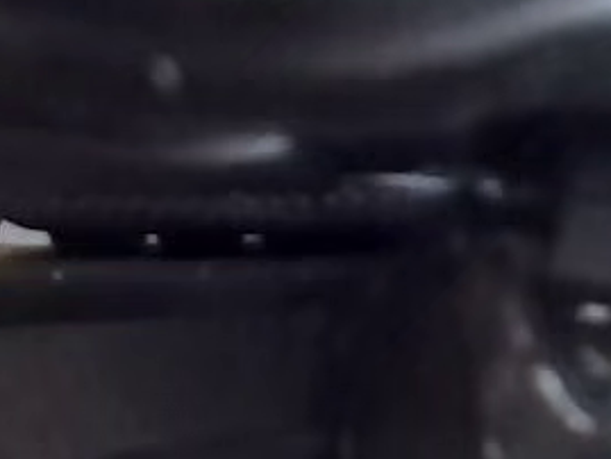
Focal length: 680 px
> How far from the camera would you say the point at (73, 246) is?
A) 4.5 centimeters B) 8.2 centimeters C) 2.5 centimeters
B
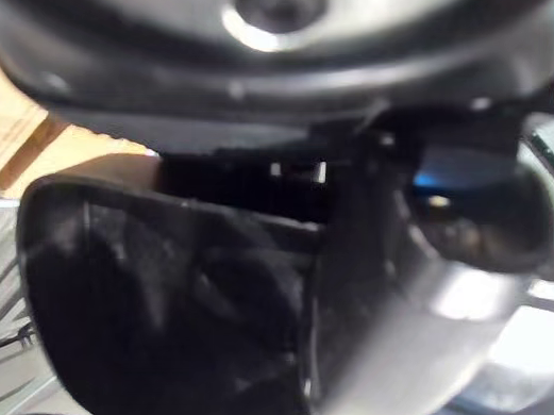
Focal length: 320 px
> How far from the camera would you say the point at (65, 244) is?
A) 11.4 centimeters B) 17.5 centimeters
A
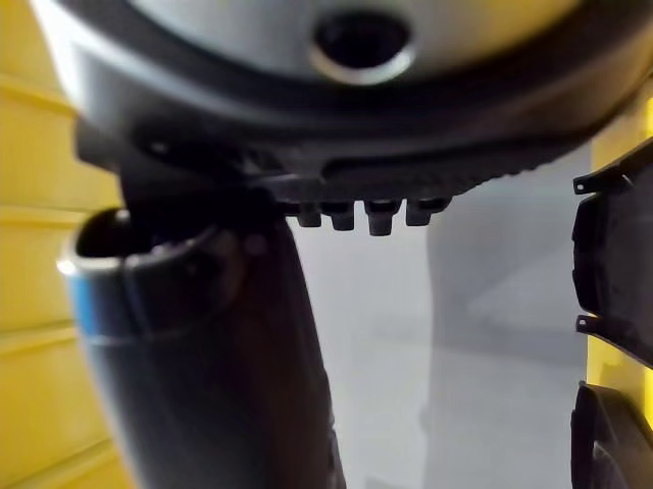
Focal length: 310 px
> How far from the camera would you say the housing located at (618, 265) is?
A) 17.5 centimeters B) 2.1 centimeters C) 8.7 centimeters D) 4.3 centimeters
C
